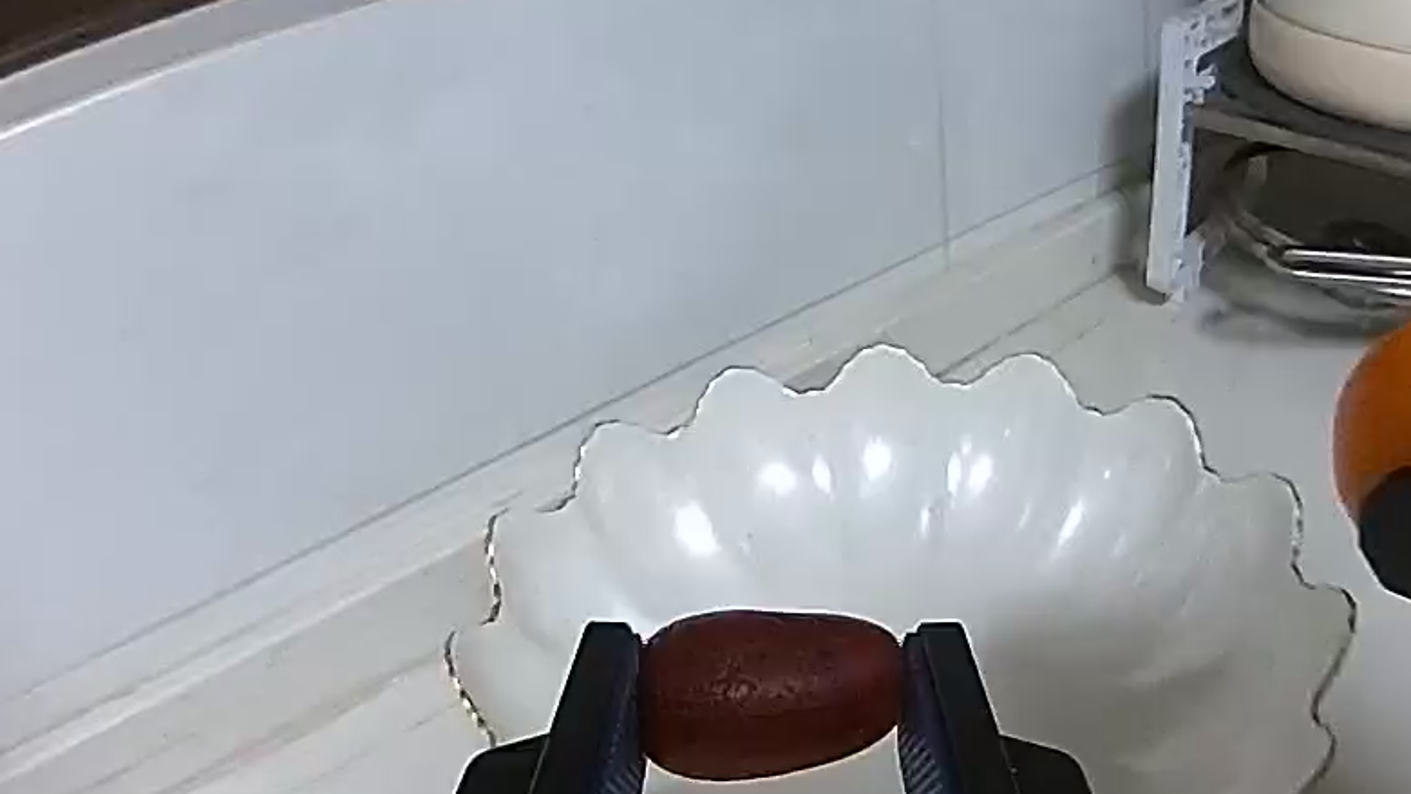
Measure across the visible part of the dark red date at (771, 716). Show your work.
Physical size ≈ 1.8 cm
Edges: (771, 614), (771, 773)
Size in the image = 773 - 614 = 159 px
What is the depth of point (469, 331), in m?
0.405
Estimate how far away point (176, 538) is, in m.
0.352
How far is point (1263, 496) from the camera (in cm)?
36.3
